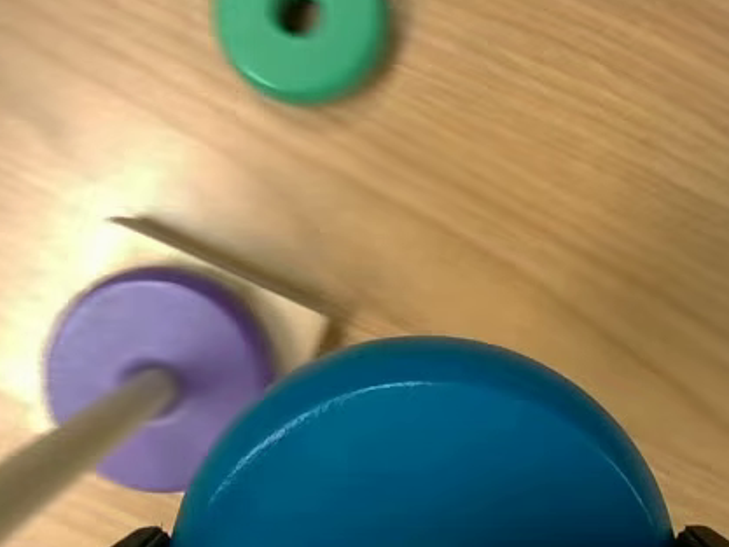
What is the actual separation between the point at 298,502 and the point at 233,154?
0.20m

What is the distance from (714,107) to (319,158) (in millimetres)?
146

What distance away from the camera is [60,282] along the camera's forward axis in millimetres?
267

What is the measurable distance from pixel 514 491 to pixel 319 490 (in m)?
0.02

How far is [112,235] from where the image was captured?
243 millimetres

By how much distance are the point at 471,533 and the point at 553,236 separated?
0.617 ft

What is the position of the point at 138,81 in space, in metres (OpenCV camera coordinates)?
(-0.081, -0.069, 0.256)

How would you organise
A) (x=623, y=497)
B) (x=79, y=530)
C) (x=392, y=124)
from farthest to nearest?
(x=79, y=530) → (x=392, y=124) → (x=623, y=497)

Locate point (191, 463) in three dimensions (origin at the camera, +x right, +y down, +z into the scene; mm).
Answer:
(-59, 65, 233)

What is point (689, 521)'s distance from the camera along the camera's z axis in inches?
10.19

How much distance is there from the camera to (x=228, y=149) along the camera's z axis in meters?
0.26

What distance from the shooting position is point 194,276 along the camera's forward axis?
22.9 cm

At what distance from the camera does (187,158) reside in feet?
0.85

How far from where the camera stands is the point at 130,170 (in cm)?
26.0

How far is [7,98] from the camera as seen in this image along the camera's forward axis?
10.27 inches

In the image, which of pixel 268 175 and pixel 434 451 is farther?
pixel 268 175

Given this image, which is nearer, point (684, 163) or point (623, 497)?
point (623, 497)
